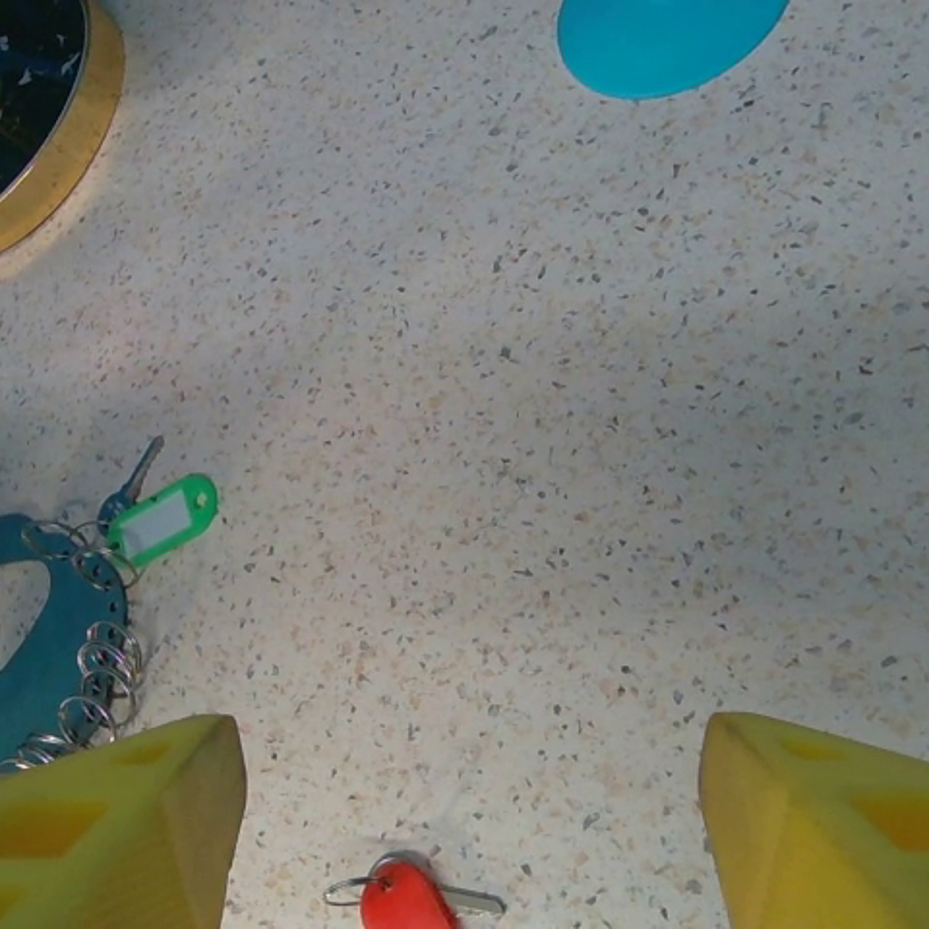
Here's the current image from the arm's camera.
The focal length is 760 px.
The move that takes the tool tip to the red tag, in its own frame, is 1.6 centimetres left, 11.5 centimetres down and 5.9 centimetres forward.
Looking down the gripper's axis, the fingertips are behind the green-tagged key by 17.0 centimetres.
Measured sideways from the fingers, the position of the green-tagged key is 10.5 centimetres left.
